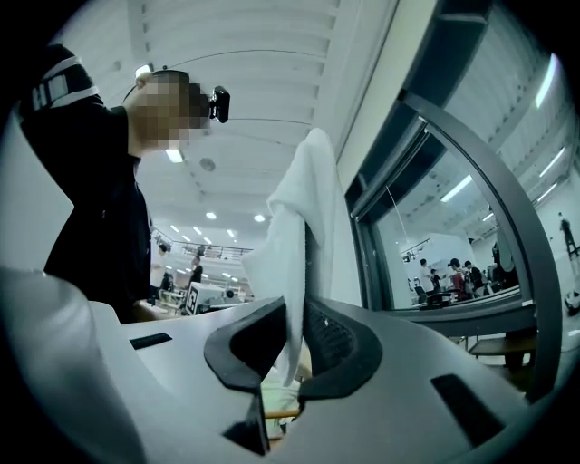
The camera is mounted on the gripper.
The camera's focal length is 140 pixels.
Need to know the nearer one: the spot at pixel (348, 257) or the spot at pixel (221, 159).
The spot at pixel (348, 257)

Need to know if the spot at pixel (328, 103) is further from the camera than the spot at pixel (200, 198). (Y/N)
N

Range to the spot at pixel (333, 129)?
105.9 cm

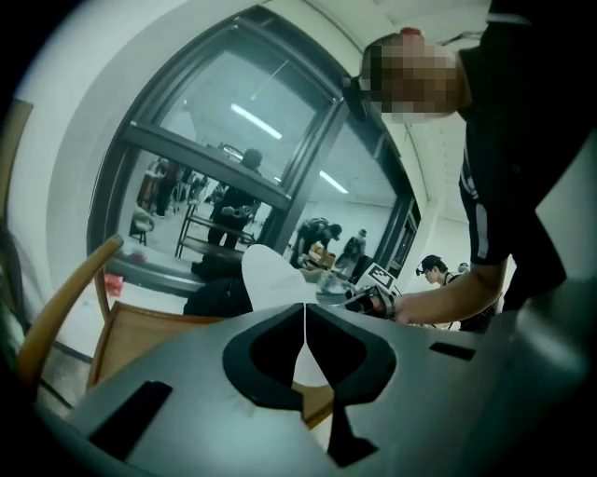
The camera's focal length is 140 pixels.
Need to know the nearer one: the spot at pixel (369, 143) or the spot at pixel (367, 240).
The spot at pixel (369, 143)

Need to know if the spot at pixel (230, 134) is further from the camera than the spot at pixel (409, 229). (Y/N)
N

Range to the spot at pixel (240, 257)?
82.9 cm

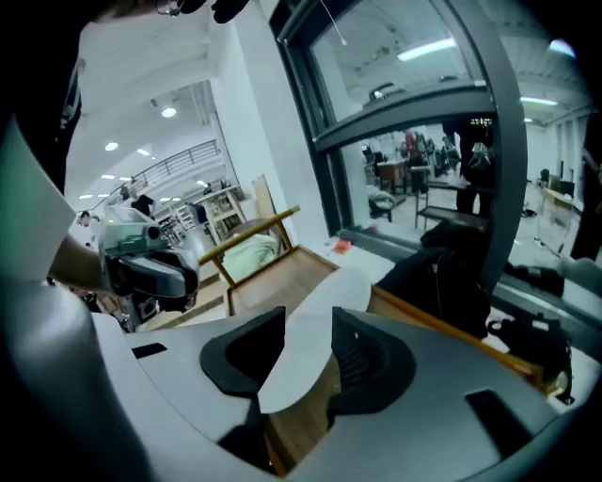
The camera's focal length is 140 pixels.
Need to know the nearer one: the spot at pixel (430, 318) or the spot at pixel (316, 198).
The spot at pixel (430, 318)

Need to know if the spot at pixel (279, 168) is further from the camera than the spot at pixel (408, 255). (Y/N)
Y

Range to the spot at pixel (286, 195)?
80.6 cm

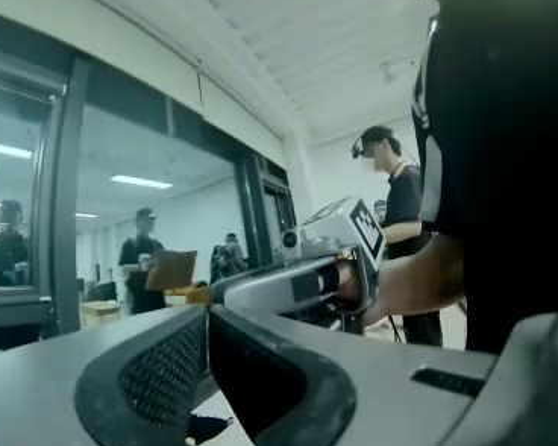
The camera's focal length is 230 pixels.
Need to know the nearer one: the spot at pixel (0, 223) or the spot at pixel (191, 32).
The spot at pixel (0, 223)

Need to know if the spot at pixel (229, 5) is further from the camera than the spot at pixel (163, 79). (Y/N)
Y

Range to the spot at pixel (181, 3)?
92.2 cm

